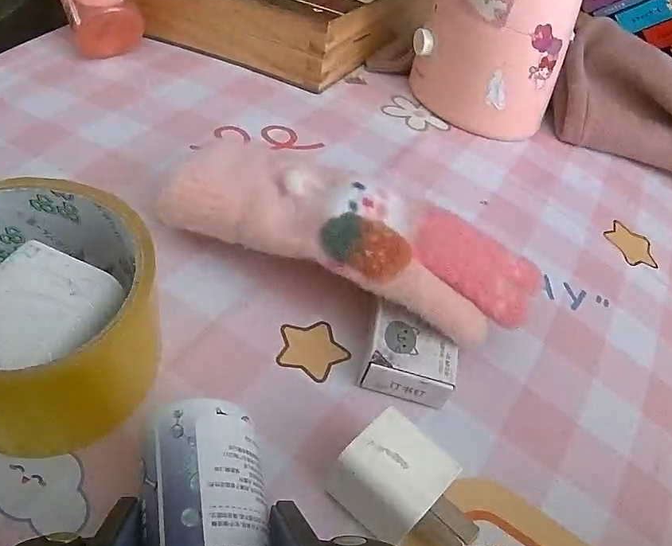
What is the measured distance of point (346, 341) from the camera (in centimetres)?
20.8

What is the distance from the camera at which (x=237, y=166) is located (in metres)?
0.22

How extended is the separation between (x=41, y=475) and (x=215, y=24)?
271mm

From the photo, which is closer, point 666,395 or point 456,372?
point 456,372

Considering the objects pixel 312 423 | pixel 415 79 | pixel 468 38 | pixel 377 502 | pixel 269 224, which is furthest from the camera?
pixel 415 79

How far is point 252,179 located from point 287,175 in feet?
0.05

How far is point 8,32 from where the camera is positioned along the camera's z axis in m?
0.35

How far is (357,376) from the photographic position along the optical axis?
0.20 m

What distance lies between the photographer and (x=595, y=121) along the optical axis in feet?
1.13

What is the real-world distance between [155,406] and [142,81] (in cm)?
21.1

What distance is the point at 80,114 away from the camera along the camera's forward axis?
282 mm

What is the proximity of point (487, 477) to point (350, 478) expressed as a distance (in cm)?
5.6

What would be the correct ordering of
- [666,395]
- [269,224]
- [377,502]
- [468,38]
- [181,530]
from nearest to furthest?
[181,530], [377,502], [269,224], [666,395], [468,38]

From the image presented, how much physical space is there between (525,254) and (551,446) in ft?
0.32

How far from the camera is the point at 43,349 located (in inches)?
5.35

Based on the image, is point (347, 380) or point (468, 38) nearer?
point (347, 380)

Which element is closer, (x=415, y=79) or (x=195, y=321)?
(x=195, y=321)

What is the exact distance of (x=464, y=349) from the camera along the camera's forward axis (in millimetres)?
216

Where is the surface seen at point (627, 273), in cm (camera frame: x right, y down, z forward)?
(14.8, -0.5, 27.5)

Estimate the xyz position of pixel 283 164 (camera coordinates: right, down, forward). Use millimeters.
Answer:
(-20, -43, 231)

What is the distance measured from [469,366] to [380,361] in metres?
0.04

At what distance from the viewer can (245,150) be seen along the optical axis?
23.2cm

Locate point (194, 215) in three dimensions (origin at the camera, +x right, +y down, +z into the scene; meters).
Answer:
(-0.050, -0.021, 0.211)
